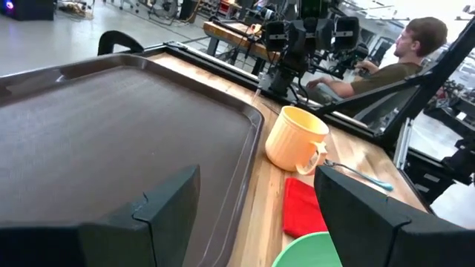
How far apart sideways are the gripper tips and the tray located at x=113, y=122, and in what direction? Round it. -> left: 20 centimetres
What move in the plane perpendicular to the gripper's axis makes the tool tip face the green plate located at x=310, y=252 head-on? Round it. -> right: 6 centimetres; down: 15 centimetres
Camera distance of the green plate? Round it. -> 25 centimetres
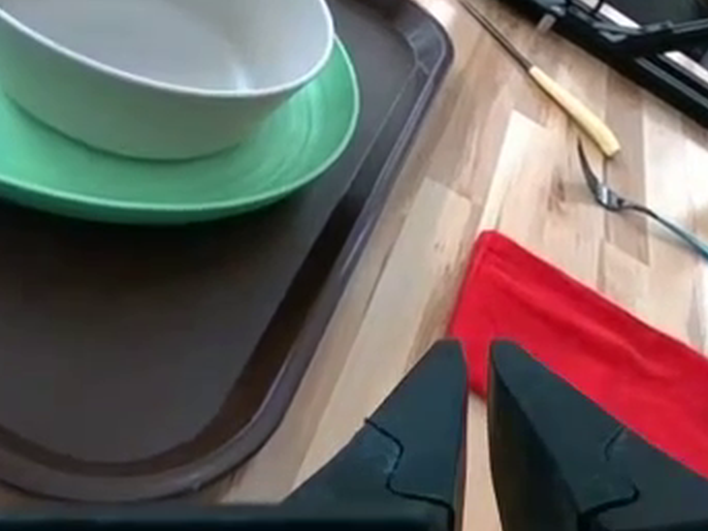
How far apart sideways are the gripper tips and the fork, and in what direction? Round it. -> right: 14 centimetres
What move in the plane perpendicular to the gripper's axis makes the tool tip face the white bowl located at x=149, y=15 head-on? Round it. -> left: 16 centimetres; up: 6 centimetres
Camera distance of the tray located at x=75, y=350? Round it. -> 25 centimetres
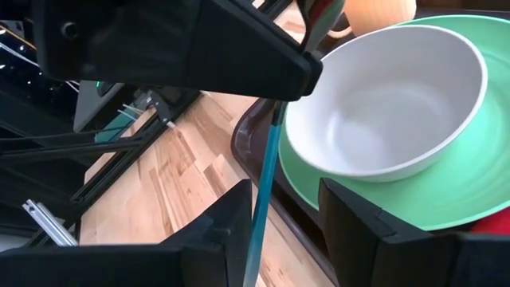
How far apart sideways are the gripper tips and the white bowl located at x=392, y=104, and in what direction? Round it. -> right: 14 centimetres
Camera distance of the white bowl? Round it. -> 29 centimetres
